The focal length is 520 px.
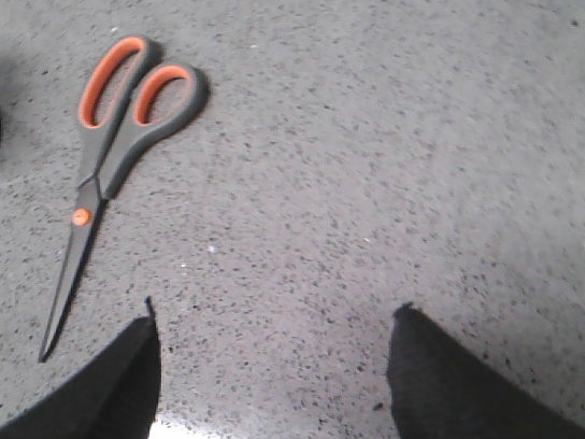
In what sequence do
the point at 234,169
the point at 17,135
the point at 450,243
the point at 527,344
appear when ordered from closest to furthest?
the point at 527,344
the point at 450,243
the point at 234,169
the point at 17,135

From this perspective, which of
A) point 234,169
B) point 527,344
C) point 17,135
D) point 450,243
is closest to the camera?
point 527,344

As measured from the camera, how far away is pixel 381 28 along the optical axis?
1.005 feet

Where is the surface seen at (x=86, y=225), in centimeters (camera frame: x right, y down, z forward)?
(-11.8, 0.3, 29.9)

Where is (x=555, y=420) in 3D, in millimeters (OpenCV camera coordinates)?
(36, 27, 74)

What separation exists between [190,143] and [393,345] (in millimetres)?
224

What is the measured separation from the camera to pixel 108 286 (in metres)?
0.290

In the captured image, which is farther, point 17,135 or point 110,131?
point 17,135

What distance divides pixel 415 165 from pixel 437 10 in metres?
0.097

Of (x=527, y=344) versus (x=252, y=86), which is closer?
(x=527, y=344)

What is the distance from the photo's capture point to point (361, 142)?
0.936 feet

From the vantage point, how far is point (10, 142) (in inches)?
13.29

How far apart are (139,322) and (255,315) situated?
16.1 centimetres

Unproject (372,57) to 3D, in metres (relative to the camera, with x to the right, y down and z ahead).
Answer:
(0.046, -0.092, 0.301)

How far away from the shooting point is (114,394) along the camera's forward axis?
0.084 meters

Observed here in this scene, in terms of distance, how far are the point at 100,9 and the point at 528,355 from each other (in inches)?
13.20

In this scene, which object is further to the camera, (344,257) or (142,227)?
(142,227)

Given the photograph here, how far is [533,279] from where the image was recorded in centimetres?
24.5

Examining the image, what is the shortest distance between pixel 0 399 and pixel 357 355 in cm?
19.2

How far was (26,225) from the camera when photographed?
0.315m

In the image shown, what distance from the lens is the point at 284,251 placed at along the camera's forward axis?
275mm

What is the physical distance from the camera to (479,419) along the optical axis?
0.074 m
